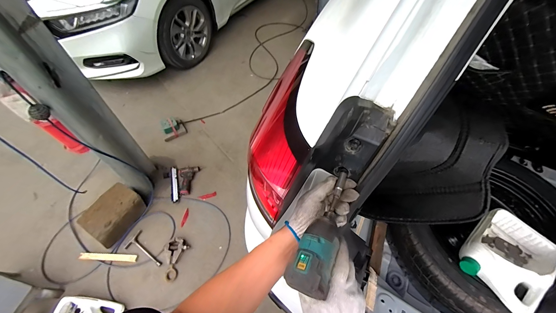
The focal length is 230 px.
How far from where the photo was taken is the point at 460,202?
532 millimetres

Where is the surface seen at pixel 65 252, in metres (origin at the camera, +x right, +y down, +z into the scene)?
(-1.236, 0.558, 1.366)

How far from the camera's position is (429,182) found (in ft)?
1.925

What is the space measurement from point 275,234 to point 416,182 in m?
0.422

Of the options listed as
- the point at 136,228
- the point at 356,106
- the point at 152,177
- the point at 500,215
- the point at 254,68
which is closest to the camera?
the point at 356,106

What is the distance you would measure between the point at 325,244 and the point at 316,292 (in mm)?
61

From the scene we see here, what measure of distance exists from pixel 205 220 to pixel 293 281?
1.300 metres

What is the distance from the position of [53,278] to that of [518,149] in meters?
2.469

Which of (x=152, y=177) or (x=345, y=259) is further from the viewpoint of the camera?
(x=152, y=177)

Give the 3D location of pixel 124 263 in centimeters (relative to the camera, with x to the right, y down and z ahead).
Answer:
(-89.5, 62.2, 136.5)

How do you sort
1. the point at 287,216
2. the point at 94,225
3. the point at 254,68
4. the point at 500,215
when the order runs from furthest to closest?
the point at 254,68
the point at 94,225
the point at 500,215
the point at 287,216

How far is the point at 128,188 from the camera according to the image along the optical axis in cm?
141.0

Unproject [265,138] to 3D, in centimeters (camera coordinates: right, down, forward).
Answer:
(-2.1, -3.1, 40.7)

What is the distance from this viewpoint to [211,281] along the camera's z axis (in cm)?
38.9

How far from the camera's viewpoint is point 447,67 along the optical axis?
0.317m

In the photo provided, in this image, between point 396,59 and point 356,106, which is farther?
point 396,59

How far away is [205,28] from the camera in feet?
7.440

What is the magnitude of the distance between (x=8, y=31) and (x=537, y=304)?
5.926 ft

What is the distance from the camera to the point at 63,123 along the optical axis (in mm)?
1066

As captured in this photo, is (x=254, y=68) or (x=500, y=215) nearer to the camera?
(x=500, y=215)

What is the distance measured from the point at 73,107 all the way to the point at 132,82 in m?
1.099

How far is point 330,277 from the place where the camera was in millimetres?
339

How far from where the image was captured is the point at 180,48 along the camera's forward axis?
6.855 feet
